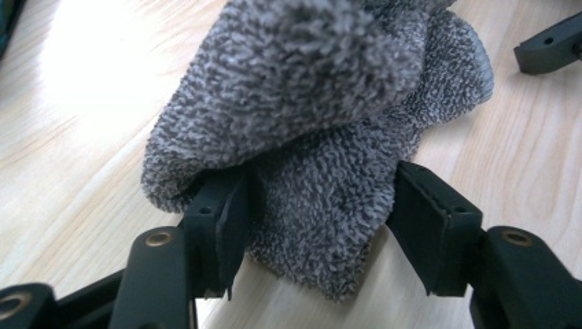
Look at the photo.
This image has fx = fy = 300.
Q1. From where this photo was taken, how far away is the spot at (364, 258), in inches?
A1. 3.3

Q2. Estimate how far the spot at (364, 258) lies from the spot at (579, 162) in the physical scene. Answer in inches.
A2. 4.6

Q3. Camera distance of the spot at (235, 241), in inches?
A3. 3.0

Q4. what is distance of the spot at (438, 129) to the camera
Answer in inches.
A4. 5.2

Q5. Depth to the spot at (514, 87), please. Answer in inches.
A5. 5.8

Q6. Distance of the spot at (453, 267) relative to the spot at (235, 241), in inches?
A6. 2.1

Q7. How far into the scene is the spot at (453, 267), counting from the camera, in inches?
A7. 2.7

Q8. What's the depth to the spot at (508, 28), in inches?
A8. 6.6

